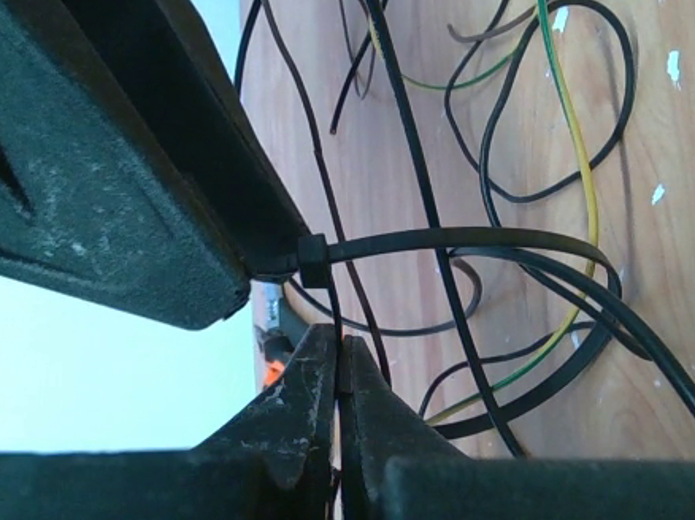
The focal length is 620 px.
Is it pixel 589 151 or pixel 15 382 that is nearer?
pixel 589 151

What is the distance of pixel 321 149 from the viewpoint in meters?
0.385

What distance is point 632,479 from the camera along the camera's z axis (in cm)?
3.3

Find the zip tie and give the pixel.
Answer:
[456, 240]

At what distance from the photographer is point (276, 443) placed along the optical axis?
80 mm

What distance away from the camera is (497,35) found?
19.3 cm

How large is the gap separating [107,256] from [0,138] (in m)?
0.025

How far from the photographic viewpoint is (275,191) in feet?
0.406

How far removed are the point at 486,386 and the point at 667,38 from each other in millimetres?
105

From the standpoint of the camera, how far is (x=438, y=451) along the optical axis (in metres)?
0.081

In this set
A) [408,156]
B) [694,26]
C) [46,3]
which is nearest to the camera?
[46,3]

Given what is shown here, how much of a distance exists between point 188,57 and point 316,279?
51 mm

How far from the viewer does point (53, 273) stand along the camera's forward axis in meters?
0.098

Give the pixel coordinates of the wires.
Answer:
[489, 140]

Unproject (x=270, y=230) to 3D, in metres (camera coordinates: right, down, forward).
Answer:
(-0.015, -0.006, 0.124)

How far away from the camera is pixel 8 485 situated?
32 mm

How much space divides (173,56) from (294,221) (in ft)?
0.135

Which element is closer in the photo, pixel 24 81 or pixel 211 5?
pixel 24 81

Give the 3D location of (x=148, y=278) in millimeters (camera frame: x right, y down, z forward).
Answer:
(-31, 3, 95)
